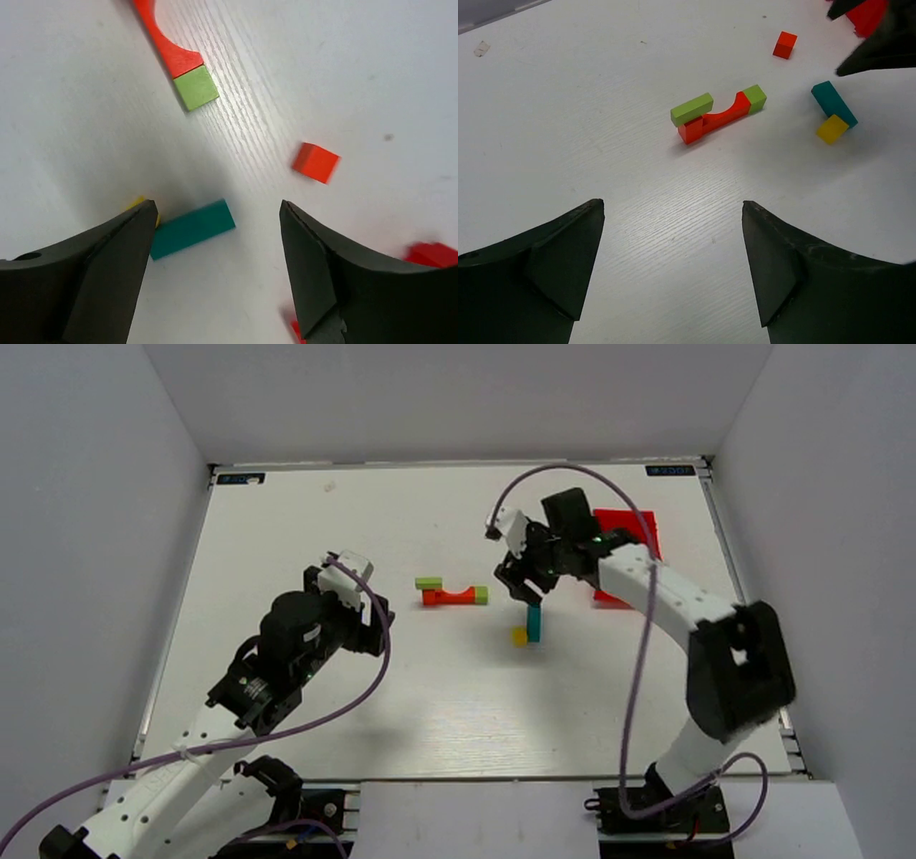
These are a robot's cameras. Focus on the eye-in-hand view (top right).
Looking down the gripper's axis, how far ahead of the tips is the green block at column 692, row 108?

17.8 centimeters

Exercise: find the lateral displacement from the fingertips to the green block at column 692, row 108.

1.6 centimeters to the right

